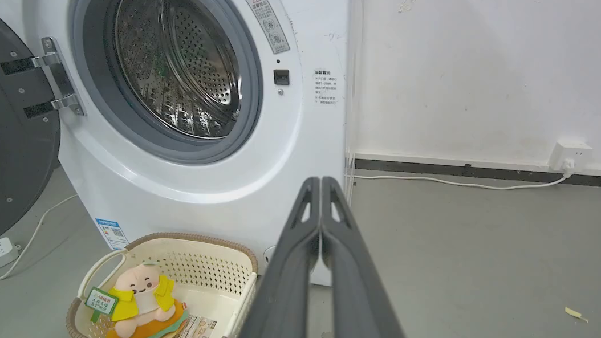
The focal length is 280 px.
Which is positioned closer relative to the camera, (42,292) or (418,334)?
(418,334)

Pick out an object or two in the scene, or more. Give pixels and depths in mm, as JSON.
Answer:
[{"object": "plush toy", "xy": [141, 302], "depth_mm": 513}, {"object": "white washing machine", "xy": [304, 138], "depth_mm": 426}, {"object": "cream perforated basket", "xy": [218, 251], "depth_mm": 592}]

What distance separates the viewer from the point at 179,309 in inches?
22.16

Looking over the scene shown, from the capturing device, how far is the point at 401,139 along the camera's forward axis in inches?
37.09

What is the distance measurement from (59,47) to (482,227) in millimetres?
1036

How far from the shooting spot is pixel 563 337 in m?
0.503

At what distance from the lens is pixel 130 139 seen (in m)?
0.544

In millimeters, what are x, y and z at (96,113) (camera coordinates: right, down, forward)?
(-382, -104, 530)

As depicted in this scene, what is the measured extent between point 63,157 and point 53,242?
416 millimetres

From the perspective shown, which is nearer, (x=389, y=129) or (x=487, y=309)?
(x=487, y=309)

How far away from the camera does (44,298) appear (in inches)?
26.33

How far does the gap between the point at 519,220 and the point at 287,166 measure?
0.747 m

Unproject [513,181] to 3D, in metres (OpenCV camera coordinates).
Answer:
(0.726, 0.043, 0.908)

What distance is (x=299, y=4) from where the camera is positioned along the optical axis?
1.093 feet

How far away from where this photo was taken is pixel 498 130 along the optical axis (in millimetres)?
849

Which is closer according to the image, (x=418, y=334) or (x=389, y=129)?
(x=418, y=334)

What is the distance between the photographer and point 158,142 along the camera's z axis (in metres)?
0.546

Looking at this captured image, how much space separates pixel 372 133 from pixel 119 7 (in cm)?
74.8
